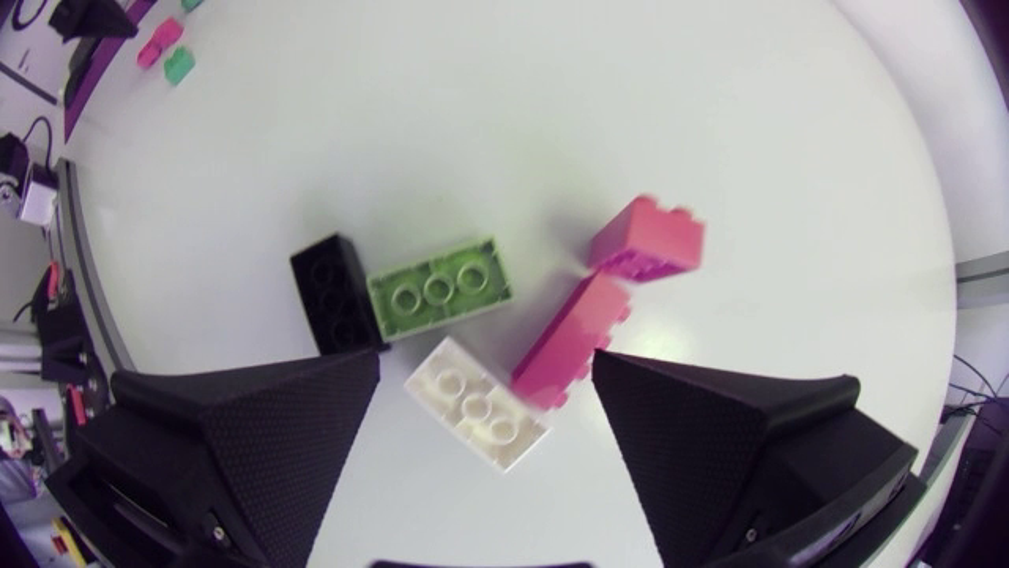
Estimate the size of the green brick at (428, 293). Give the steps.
True span ~ 6.1 cm
Edge pixels: (375, 311), (503, 270)
Span in pixels = sqrt((503 - 375)**2 + (311 - 270)**2) = 134 px
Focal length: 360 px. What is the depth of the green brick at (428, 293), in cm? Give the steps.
Depth = focal length * true span / span in pixels = 360 * 6.1 / 134 = 16.4 cm
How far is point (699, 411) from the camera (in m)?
0.059
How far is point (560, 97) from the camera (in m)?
0.196
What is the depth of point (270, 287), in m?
0.186
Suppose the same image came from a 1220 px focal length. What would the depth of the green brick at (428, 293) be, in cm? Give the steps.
Depth = focal length * true span / span in pixels = 1220 * 6.1 / 134 = 55.5 cm
